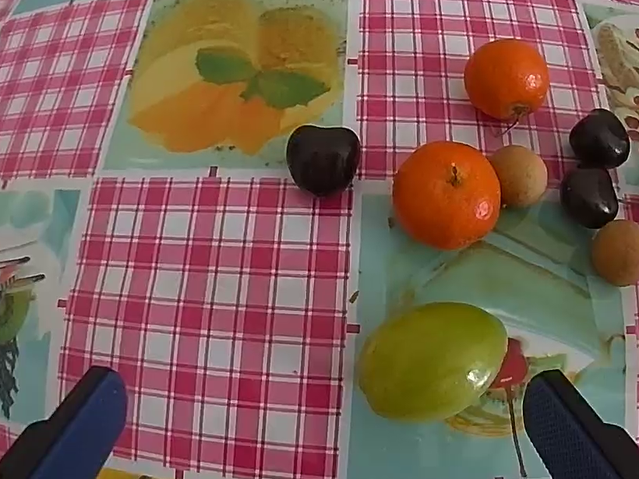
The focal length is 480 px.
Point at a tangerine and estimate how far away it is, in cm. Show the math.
Pixel: (444, 192)
Opposite edges: (392, 195), (499, 195)
Span in the image = 499 - 392 = 107 px
True span ~ 3.8 cm
Distance from the camera = focal length * true span / span in the image = 480 * 3.8 / 107 = 17.0 cm
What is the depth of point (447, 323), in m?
0.147
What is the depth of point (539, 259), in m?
0.179
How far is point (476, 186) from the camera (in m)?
0.158
